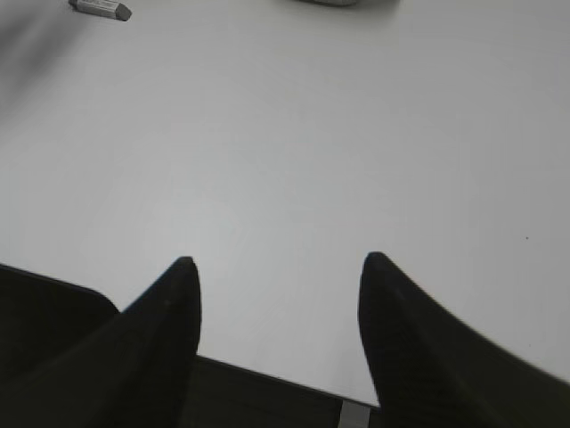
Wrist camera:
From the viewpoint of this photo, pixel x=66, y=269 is 33.8 centimeters away.
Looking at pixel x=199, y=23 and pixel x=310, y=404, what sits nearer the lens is pixel x=310, y=404.
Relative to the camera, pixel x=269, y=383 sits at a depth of 30.9 centimeters.
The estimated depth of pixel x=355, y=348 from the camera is 31.8 centimeters.
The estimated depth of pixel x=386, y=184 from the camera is 38.5 centimeters.
